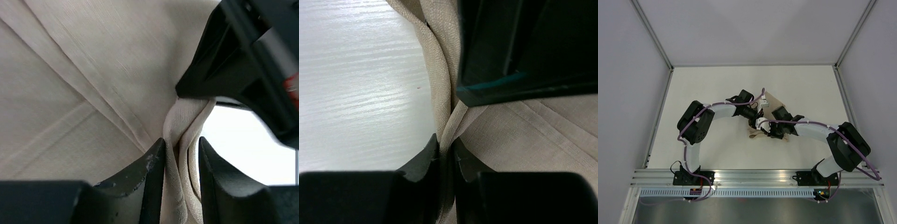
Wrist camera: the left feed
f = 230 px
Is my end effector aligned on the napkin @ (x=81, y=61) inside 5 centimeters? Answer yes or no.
No
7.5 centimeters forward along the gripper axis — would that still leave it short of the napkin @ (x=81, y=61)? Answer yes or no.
No
